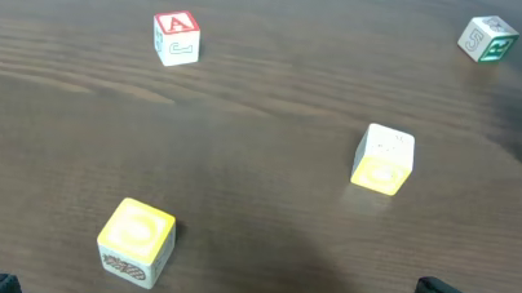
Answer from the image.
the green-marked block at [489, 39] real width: 4 cm
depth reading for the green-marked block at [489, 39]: 37 cm
